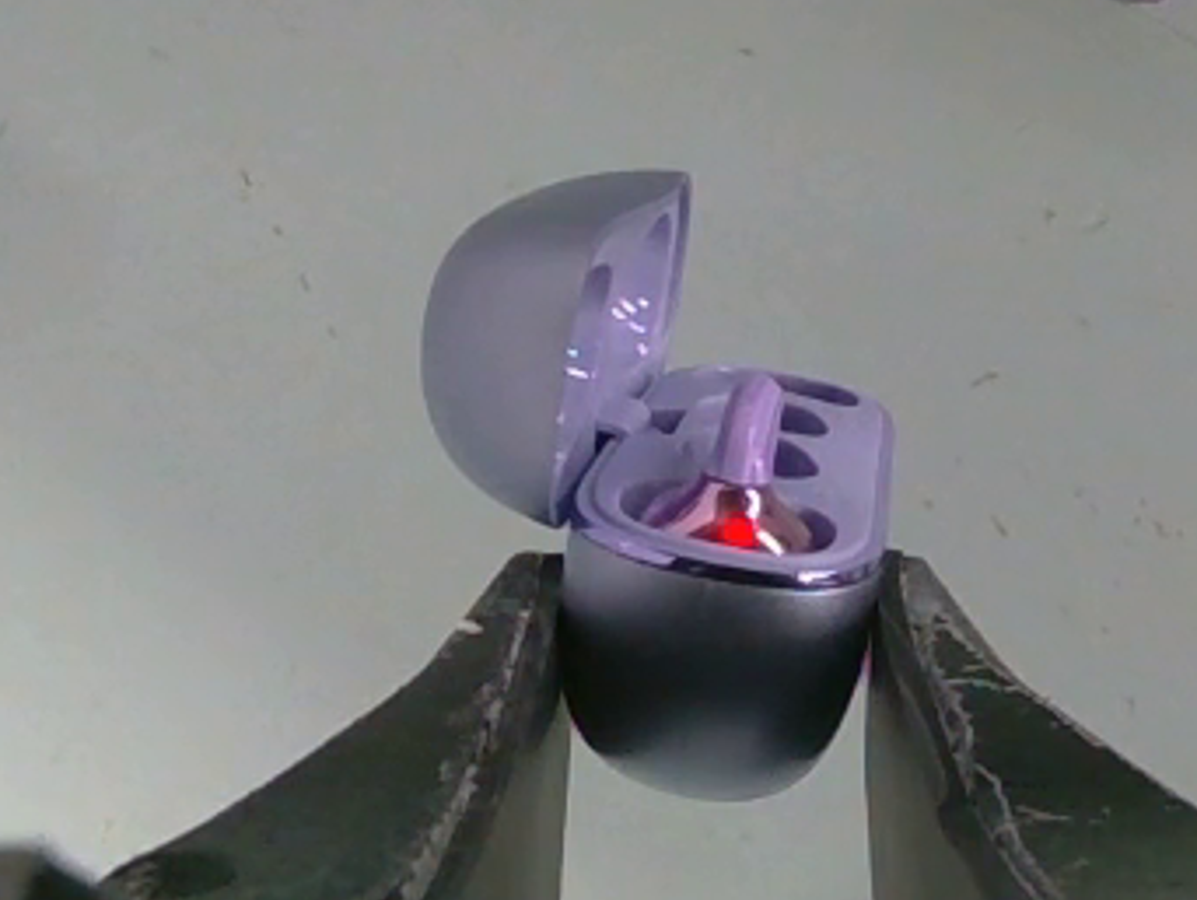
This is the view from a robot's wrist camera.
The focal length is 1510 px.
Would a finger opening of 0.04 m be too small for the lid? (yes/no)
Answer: No.
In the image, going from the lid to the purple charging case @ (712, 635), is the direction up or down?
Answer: Down.
